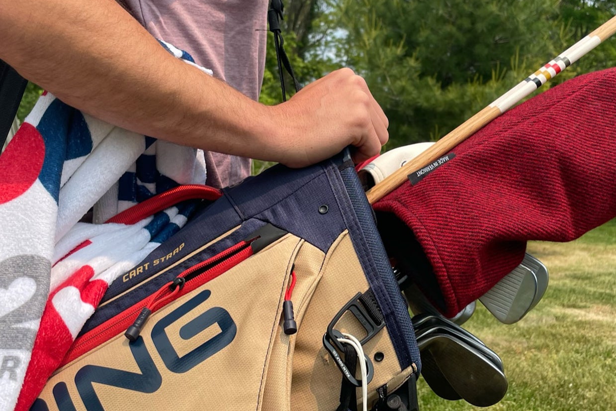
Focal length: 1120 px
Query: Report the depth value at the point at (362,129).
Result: 111.1 cm
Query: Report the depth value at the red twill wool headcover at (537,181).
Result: 107.1 cm
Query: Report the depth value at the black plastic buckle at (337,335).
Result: 102.6 cm
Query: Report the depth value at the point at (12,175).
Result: 103.2 cm
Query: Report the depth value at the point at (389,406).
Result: 106.6 cm
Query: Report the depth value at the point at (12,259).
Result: 100.0 cm
